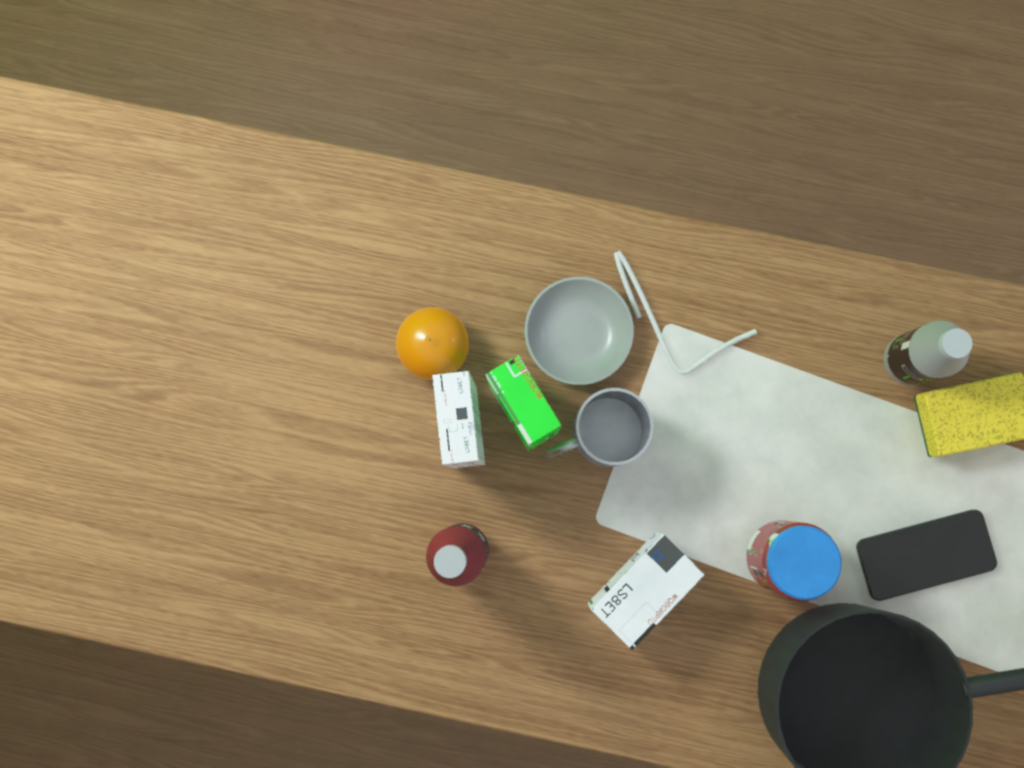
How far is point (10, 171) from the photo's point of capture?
56.17 inches

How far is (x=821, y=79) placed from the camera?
2148 mm

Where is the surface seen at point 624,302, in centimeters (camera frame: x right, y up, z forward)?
(12.6, 9.1, 137.8)

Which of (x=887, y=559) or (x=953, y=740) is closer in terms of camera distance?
(x=953, y=740)

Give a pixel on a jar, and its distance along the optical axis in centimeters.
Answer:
(794, 560), 126.0 centimeters

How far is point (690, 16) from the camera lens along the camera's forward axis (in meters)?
2.16

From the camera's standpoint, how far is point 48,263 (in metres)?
1.42

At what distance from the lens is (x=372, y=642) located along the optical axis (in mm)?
1375

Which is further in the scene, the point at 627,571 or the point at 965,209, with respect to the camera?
the point at 965,209

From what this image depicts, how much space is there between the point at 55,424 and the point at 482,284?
51.2 cm

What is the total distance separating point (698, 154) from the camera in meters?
2.14

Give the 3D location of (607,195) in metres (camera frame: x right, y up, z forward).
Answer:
(0.166, 0.327, 2.134)

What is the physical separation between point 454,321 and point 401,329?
0.194ft

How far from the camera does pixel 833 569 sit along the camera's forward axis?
4.128 ft

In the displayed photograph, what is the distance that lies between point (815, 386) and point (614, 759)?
0.92m

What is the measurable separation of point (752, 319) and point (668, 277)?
4.20 inches

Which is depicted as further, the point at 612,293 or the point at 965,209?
the point at 965,209

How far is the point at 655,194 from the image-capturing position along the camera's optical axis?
213.4 centimetres

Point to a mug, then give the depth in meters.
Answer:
(609, 429), 1.387 meters
